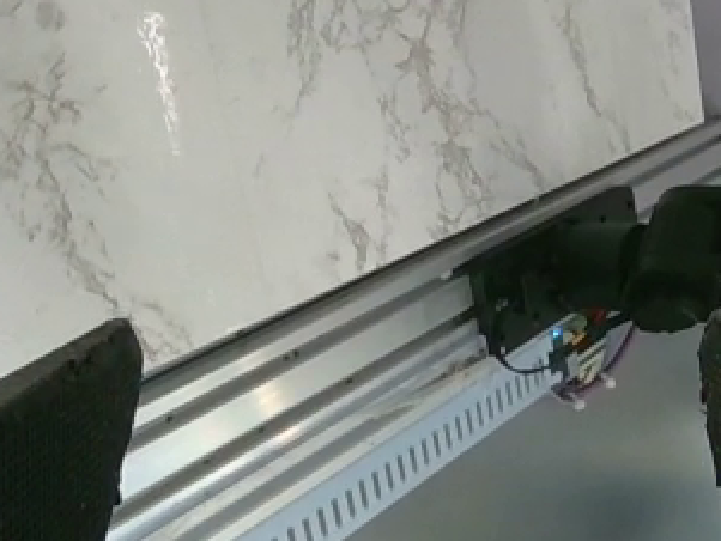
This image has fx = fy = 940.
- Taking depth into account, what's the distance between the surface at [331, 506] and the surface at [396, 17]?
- 28.6 centimeters.
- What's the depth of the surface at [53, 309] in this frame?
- 42.2 centimeters.
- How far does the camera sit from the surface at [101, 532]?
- 13.7 centimeters.
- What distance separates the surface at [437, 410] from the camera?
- 59.3 centimeters.
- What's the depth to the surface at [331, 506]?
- 53.7 centimeters.
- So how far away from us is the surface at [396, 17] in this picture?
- 55.5 centimeters.
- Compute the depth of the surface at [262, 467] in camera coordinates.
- 50.2 centimeters.
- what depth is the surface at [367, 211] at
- 54.7 centimeters.
